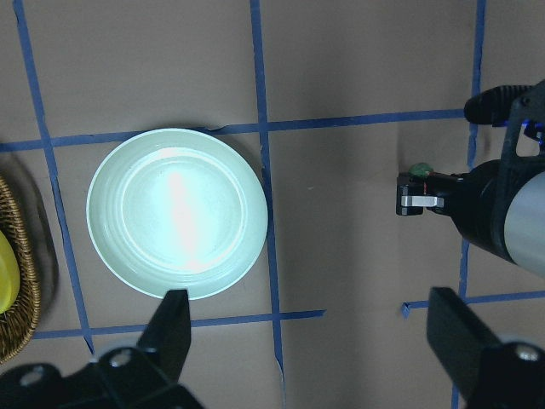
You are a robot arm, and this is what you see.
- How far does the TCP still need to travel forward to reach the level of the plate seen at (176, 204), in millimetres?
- The approach-axis offset between the TCP and the plate seen at (176, 204) is 292 millimetres.
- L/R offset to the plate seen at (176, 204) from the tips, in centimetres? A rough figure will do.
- The horizontal offset in the image from the tool tip to the plate seen at (176, 204) is 13 centimetres to the left.
